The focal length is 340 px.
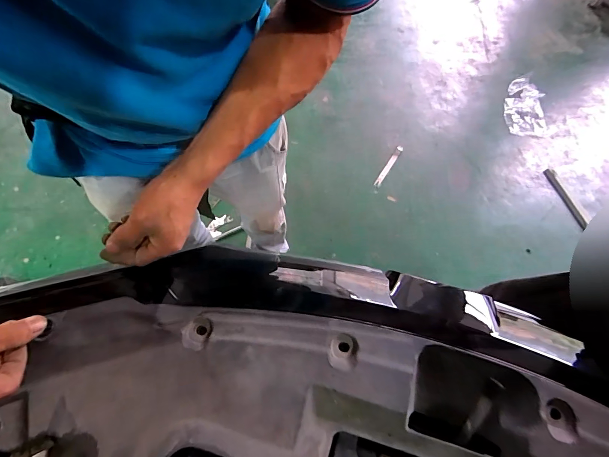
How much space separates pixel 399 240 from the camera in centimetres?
129.1

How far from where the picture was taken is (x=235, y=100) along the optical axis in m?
0.36

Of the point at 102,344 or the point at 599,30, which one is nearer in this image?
the point at 102,344

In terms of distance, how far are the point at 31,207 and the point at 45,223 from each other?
10.3cm

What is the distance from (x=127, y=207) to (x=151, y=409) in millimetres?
338

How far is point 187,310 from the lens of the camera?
0.37 metres

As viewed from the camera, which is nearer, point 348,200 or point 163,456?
point 163,456

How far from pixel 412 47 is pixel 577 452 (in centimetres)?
184.1

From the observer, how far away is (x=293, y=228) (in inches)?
53.14

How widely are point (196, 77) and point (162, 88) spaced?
1.62 inches

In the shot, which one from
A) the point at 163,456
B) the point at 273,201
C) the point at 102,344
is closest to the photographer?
the point at 163,456

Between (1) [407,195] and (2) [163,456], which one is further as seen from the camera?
(1) [407,195]

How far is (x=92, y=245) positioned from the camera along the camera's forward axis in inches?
50.01

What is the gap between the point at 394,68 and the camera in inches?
66.25

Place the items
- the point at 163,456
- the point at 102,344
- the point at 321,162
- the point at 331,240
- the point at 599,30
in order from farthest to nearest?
1. the point at 599,30
2. the point at 321,162
3. the point at 331,240
4. the point at 102,344
5. the point at 163,456

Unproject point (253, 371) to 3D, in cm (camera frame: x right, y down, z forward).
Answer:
(-5.2, 14.8, 35.3)

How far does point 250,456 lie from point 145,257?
0.23 meters

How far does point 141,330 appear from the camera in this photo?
1.206ft

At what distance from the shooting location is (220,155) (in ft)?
1.19

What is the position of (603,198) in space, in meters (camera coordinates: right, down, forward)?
(1.130, -0.114, 1.289)

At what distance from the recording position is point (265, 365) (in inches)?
13.93

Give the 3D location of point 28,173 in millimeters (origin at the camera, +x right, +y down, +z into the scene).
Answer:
(-1149, -229, 1418)

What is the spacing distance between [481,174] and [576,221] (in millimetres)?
367
